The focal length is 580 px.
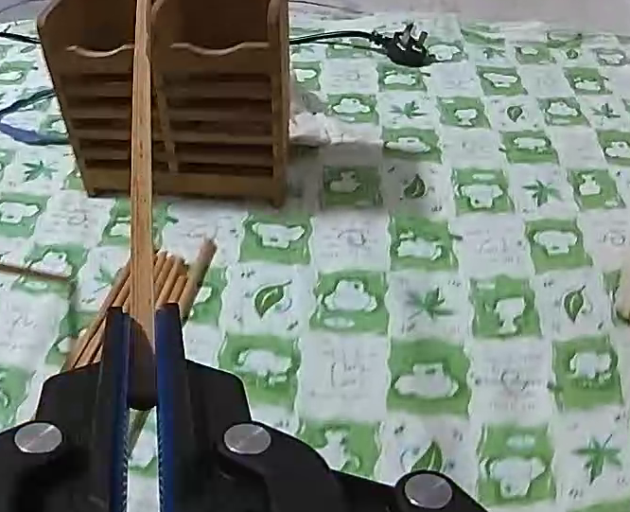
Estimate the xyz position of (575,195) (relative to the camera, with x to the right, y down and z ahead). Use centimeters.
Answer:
(19.2, -3.6, 39.1)

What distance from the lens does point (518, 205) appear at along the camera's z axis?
15.13 inches

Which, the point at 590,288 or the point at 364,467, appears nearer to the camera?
the point at 364,467

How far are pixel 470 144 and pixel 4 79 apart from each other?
43.4cm

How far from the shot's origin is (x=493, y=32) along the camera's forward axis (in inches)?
21.49

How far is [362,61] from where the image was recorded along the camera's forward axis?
503mm

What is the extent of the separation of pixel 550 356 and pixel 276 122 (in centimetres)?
21.0

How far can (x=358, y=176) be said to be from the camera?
1.322 feet

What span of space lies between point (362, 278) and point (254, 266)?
0.065m

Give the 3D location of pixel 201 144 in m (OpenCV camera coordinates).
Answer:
(-0.070, -0.070, 0.356)

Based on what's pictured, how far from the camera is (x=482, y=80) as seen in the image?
486 millimetres

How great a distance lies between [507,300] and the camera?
13.13 inches

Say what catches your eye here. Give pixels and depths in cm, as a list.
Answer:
- wooden utensil holder (172, 74): 31.7 cm

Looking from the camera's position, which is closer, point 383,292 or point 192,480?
point 192,480

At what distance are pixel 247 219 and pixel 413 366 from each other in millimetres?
145

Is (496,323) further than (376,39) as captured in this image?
No

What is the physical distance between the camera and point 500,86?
48.2 cm

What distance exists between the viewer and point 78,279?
13.32 inches
